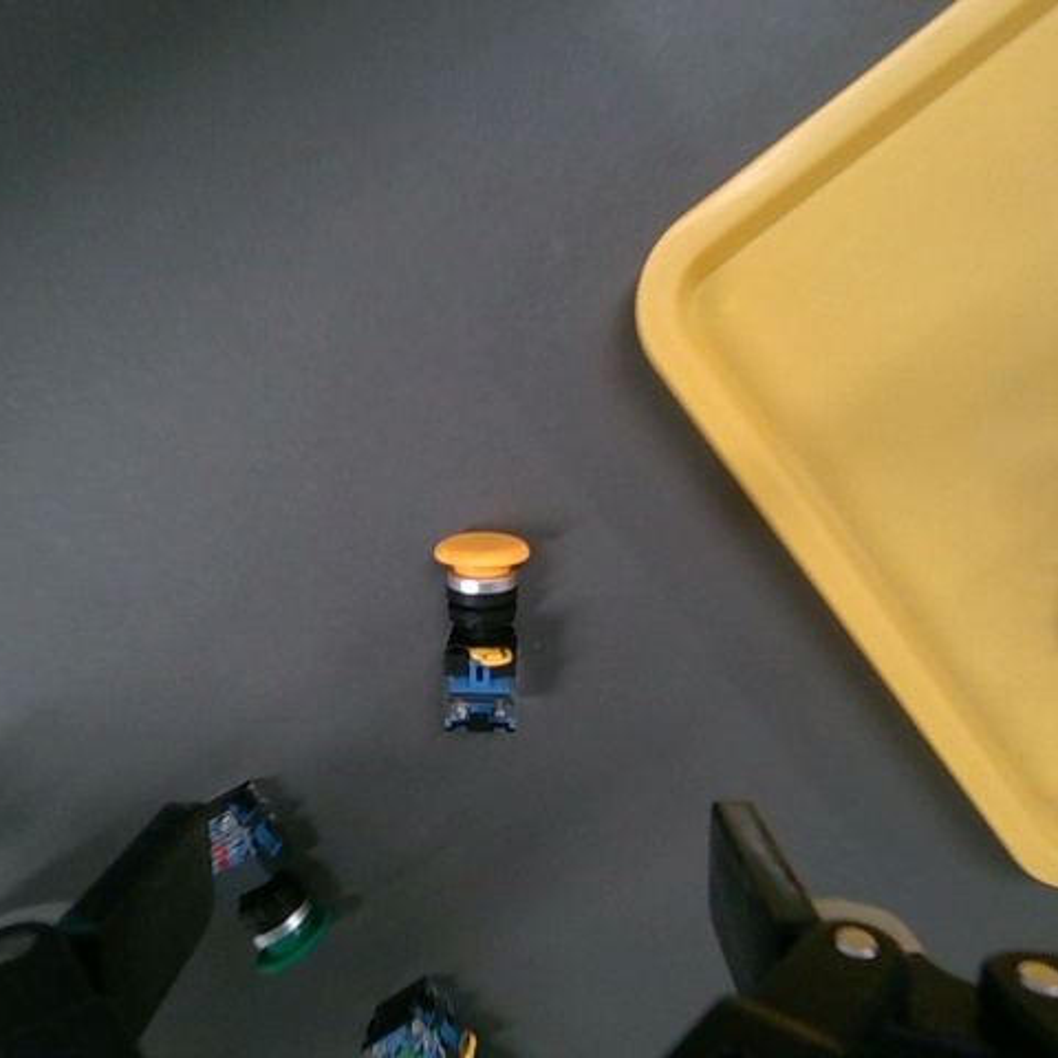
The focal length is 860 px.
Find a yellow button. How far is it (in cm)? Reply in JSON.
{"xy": [481, 556], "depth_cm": 34.0}
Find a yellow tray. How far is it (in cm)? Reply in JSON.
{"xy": [922, 320], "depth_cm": 33.6}
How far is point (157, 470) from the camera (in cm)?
36.7
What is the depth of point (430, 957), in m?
0.42
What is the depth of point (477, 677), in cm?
34.9
